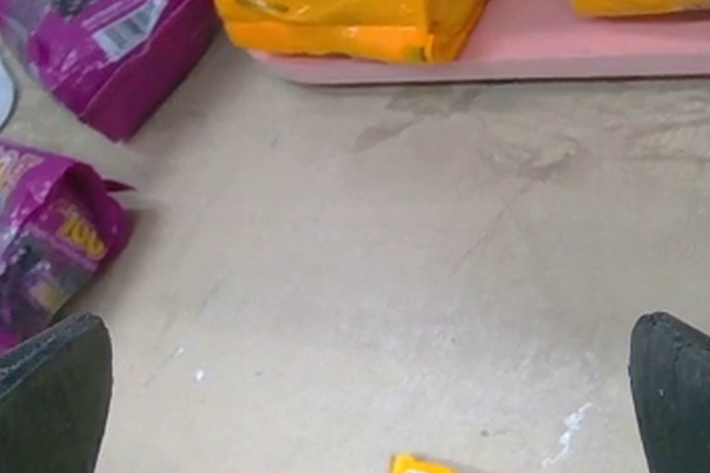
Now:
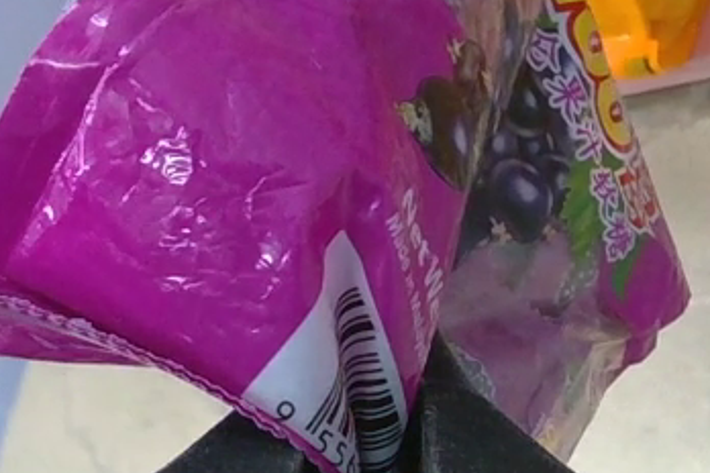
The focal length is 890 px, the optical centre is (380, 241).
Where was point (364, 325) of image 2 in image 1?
moved
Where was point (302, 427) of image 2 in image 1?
moved
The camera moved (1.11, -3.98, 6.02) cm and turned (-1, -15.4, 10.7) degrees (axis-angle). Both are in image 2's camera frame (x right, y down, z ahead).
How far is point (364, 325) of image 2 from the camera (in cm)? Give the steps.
In image 1: it moved, so can't triangulate
Estimated depth ≈ 9.4 cm
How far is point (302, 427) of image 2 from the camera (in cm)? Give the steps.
In image 1: it moved, so can't triangulate
Estimated depth ≈ 8.6 cm
